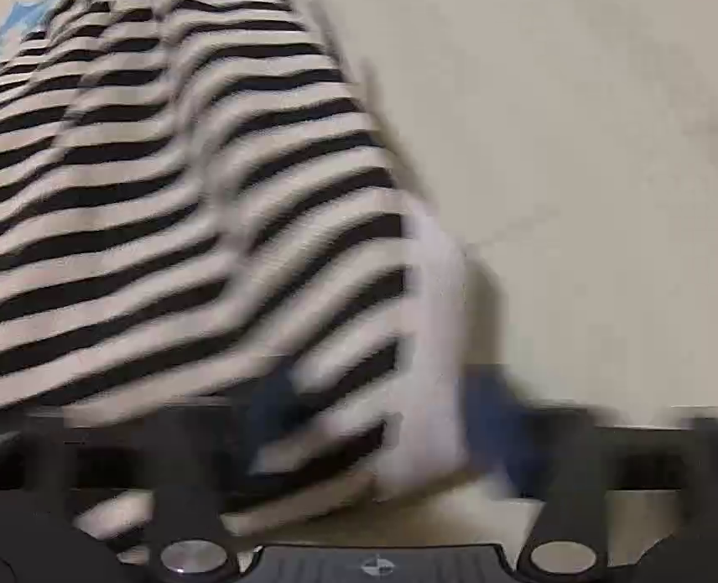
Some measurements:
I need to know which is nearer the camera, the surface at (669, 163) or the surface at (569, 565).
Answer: surface at (569, 565)
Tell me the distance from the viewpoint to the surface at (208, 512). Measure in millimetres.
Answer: 68
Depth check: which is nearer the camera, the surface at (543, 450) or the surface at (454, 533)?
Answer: surface at (543, 450)
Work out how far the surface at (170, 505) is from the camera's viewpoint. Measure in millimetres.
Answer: 70
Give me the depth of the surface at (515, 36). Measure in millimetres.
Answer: 241
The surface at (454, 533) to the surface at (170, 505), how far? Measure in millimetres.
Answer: 112
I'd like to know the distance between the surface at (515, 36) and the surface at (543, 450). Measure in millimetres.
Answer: 206
